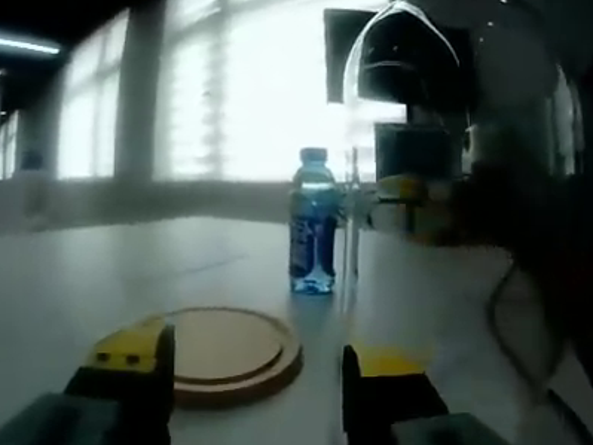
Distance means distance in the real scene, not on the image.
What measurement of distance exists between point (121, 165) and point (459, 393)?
301.4cm

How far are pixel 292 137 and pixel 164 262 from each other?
50.41 inches

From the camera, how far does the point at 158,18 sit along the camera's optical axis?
87.33 inches

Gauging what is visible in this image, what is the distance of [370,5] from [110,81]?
106.39 inches

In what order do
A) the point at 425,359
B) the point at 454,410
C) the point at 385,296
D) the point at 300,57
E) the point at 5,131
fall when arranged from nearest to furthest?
the point at 454,410 → the point at 425,359 → the point at 385,296 → the point at 300,57 → the point at 5,131

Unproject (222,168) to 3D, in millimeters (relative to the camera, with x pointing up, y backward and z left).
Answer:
(350, -1998, 486)

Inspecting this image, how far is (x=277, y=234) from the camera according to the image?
3.345 ft

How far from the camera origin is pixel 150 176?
7.719 feet

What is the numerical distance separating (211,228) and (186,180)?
1243mm

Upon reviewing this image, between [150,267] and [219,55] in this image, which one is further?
[219,55]

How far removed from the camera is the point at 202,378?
0.220 meters

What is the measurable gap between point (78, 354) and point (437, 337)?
379 mm

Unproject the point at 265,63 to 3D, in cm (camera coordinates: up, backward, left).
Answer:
(98.1, -175.8, 17.8)

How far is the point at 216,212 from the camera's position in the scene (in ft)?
6.729

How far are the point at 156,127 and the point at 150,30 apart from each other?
102.7 centimetres

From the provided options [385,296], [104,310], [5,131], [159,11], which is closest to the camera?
[104,310]

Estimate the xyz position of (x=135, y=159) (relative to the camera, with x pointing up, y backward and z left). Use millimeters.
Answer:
(535, -2448, 1398)

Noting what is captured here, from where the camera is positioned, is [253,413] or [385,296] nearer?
[253,413]

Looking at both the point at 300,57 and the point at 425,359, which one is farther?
the point at 300,57

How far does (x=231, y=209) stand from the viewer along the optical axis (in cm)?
199.0

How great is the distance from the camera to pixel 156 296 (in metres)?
0.417

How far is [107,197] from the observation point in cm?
269.5

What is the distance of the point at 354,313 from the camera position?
400 mm
